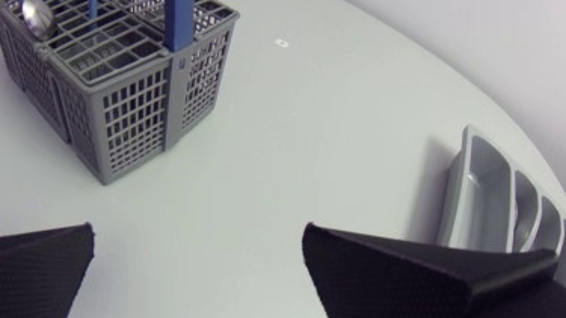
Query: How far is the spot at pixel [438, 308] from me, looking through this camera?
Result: 0.052 m
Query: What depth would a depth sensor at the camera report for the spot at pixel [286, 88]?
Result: 0.410 m
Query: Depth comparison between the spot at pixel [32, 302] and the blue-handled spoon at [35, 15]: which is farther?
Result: The blue-handled spoon at [35, 15]
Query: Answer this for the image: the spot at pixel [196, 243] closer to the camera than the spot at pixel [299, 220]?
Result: Yes
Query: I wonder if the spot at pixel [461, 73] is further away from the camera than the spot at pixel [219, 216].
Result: Yes
